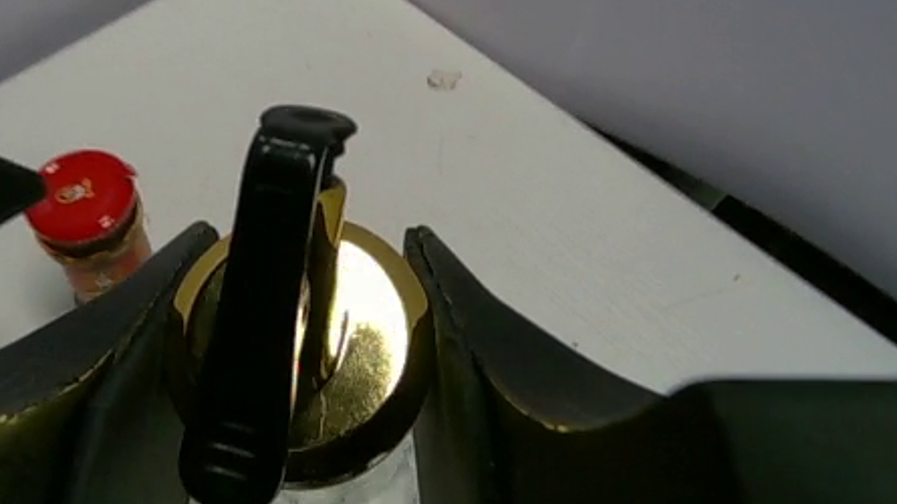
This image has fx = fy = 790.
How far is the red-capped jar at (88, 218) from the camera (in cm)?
46.3
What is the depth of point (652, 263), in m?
0.596
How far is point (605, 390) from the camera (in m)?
0.074
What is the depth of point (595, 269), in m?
0.593
